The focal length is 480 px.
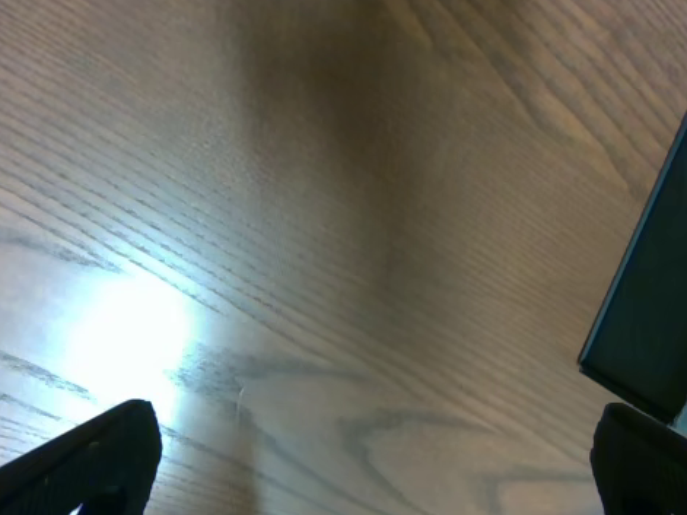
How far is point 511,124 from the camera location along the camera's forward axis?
269mm

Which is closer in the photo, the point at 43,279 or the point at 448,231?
the point at 43,279

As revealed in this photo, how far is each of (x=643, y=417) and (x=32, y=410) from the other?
0.279 m

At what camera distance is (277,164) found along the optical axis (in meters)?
0.249

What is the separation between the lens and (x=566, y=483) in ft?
1.108

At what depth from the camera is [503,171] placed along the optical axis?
0.899ft

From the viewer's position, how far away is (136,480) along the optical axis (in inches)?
3.53

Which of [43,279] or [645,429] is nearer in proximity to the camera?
[645,429]

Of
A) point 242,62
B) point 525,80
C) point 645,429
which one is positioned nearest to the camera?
point 645,429

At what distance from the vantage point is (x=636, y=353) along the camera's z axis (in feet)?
0.907

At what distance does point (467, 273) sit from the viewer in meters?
0.284

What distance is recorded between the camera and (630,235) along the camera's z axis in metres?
0.302

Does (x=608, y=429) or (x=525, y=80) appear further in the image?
(x=525, y=80)

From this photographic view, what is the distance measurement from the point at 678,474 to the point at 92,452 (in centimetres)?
9.0

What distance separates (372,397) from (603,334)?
0.159 metres

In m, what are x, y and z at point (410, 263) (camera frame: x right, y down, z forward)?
(0.040, 0.003, 0.275)

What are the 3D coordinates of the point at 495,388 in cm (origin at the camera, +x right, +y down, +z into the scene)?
(10.0, 8.7, 30.6)

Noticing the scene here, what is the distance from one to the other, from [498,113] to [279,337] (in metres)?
0.178

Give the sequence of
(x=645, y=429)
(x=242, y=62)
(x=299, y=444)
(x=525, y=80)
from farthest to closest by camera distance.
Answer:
(x=299, y=444), (x=525, y=80), (x=242, y=62), (x=645, y=429)

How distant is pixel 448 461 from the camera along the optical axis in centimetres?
31.2

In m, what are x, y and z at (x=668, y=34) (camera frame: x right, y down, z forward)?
(0.199, -0.137, 0.276)

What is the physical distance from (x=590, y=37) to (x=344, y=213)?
177mm

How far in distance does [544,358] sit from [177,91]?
27.2 centimetres
